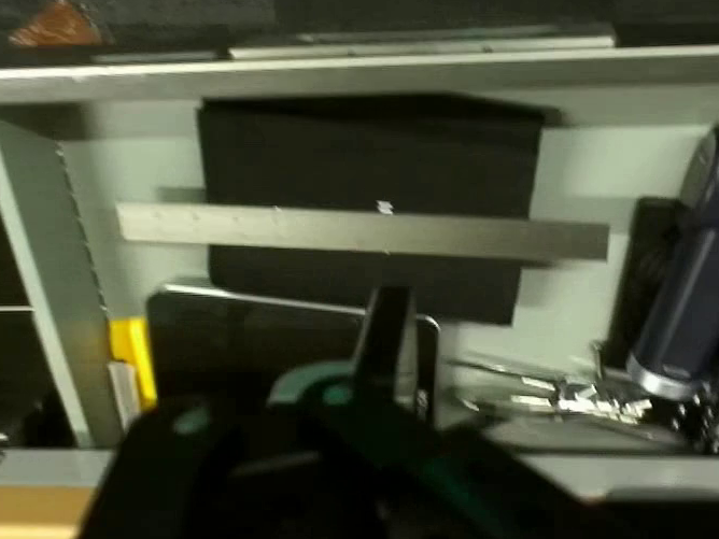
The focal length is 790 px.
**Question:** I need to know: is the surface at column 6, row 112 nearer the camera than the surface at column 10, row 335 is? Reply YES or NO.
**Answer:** YES

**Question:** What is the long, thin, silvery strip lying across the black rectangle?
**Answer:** It looks like a metal ruler.

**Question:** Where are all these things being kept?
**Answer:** They are lying in an open, light grey drawer.

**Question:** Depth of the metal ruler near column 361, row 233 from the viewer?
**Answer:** 50.4 cm

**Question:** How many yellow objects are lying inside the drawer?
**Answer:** Just one.

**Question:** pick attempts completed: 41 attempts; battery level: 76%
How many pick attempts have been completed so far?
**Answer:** 41 attempts.

